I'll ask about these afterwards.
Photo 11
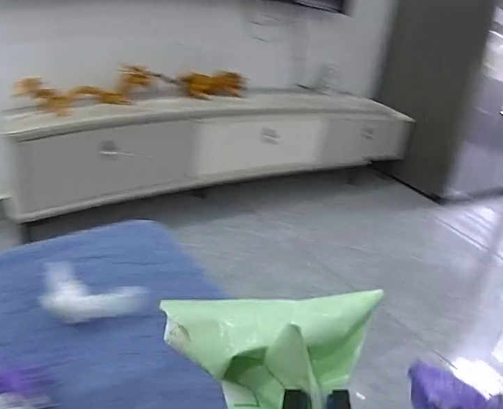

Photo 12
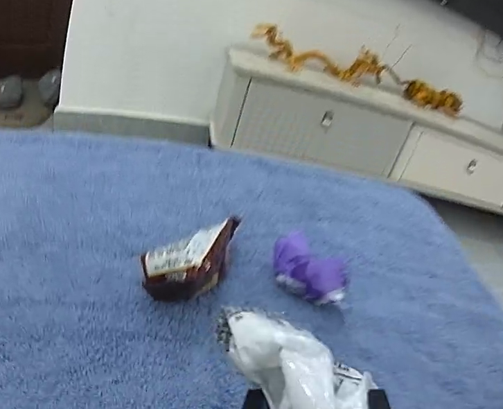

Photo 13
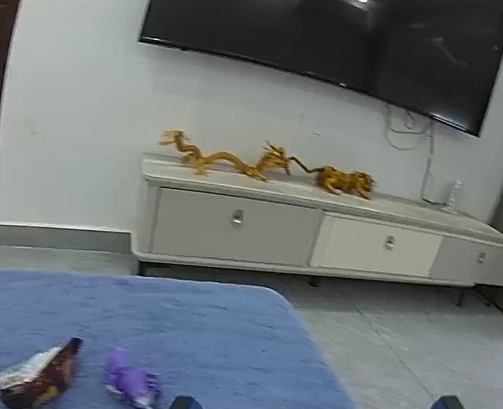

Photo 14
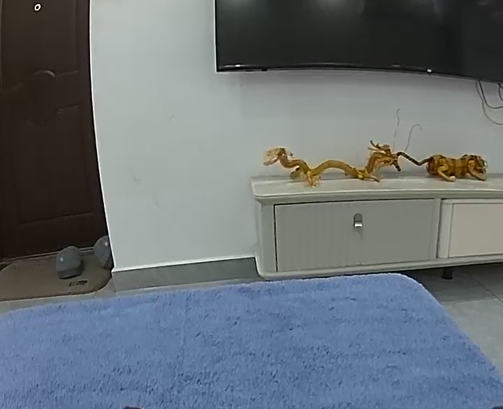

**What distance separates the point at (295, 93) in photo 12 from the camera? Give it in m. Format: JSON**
{"answer_m": 1.29}

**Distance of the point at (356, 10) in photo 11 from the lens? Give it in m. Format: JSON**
{"answer_m": 1.98}

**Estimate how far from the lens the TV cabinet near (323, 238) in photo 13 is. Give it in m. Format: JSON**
{"answer_m": 1.56}

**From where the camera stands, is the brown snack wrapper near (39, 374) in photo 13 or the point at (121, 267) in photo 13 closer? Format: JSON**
{"answer": "brown snack wrapper near (39, 374) in photo 13"}

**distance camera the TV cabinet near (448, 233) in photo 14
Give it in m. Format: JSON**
{"answer_m": 1.41}

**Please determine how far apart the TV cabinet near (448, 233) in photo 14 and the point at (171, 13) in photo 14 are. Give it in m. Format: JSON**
{"answer_m": 1.30}

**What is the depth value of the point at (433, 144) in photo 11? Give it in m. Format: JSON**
{"answer_m": 2.01}

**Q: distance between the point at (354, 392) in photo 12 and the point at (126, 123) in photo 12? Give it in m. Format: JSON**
{"answer_m": 1.58}

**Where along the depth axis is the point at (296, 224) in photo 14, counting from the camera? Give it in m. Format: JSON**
{"answer_m": 1.36}

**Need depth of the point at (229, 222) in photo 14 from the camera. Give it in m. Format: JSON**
{"answer_m": 1.65}

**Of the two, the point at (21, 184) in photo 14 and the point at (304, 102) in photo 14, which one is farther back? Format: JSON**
{"answer": "point at (21, 184) in photo 14"}

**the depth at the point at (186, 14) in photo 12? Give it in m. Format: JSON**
{"answer_m": 1.38}

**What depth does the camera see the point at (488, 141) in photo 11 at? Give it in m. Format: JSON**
{"answer_m": 2.03}

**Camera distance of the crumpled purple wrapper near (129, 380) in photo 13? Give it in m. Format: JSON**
{"answer_m": 0.32}

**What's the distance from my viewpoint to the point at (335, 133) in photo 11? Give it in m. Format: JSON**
{"answer_m": 1.87}

